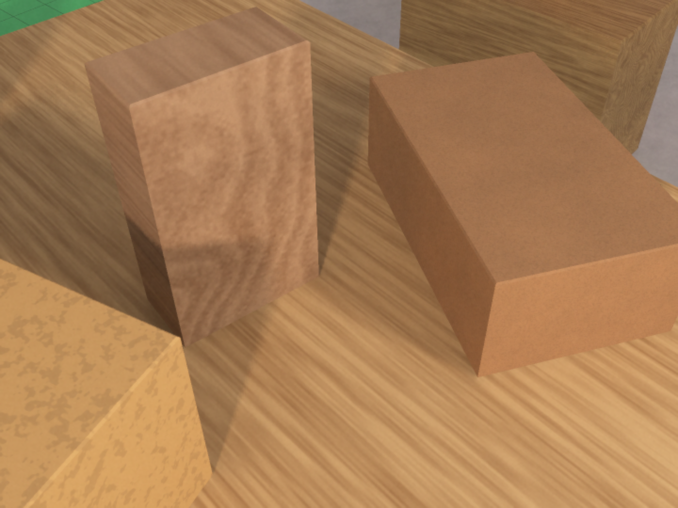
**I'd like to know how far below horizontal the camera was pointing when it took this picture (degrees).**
44°

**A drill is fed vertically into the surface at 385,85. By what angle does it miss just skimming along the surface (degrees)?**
90°

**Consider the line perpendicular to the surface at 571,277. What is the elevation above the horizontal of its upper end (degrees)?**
0°

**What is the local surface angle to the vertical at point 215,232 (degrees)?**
0°

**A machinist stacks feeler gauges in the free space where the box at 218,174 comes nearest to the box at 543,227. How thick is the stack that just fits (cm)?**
5cm

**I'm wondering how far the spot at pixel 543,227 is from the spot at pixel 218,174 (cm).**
13cm

